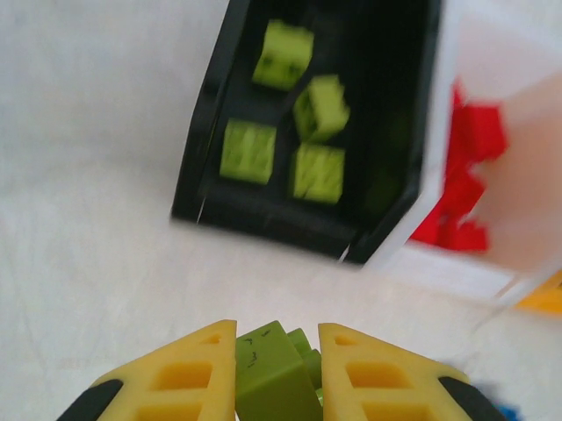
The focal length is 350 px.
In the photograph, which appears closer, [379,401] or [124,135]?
[379,401]

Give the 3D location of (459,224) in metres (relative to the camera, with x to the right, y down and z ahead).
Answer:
(0.128, 0.009, 0.239)

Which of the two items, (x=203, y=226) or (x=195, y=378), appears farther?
(x=203, y=226)

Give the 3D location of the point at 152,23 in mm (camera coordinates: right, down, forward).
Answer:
(-85, -130, 235)

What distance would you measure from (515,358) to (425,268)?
0.463 ft

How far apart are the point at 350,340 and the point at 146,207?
171mm

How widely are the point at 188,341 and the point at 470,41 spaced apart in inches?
10.45

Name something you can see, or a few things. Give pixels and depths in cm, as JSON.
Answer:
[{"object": "lime green lego", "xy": [274, 373], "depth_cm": 7.9}, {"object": "black container", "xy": [263, 224], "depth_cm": 19.5}]

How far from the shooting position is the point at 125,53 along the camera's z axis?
8.90 inches

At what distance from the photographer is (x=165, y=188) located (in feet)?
0.72

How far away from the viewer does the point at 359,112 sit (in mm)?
260

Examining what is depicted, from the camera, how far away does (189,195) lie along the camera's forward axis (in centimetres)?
17.7

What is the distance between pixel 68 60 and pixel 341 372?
24.3cm

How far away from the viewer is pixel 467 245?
0.24m

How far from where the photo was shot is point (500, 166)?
10.76 inches

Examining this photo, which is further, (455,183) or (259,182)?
(455,183)

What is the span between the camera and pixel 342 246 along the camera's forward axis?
0.675 ft

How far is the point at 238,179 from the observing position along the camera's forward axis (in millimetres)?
223
